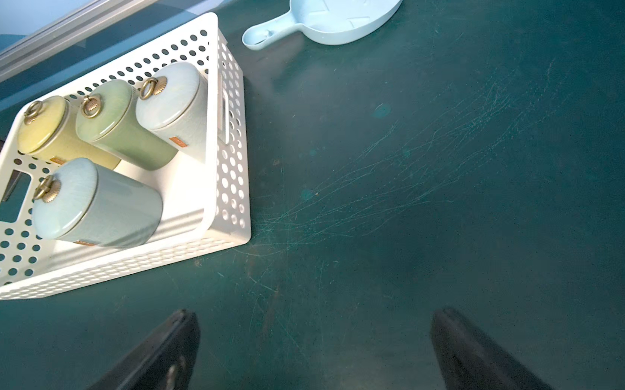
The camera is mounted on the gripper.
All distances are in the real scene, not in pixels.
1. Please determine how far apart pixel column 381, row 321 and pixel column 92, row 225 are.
29.6 cm
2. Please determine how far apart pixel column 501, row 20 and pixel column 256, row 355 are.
41.8 cm
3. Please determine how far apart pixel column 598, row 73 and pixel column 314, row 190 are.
28.4 cm
